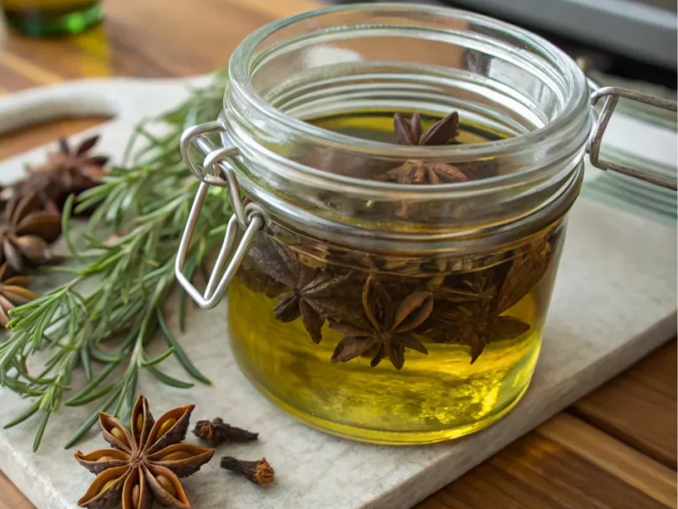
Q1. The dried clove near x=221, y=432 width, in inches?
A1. It's about 0.2in across.

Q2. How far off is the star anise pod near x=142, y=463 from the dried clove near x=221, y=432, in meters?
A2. roughly 0.023m

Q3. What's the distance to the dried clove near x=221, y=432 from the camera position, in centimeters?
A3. 31.1cm.

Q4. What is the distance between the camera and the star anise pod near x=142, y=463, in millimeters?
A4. Around 296mm.

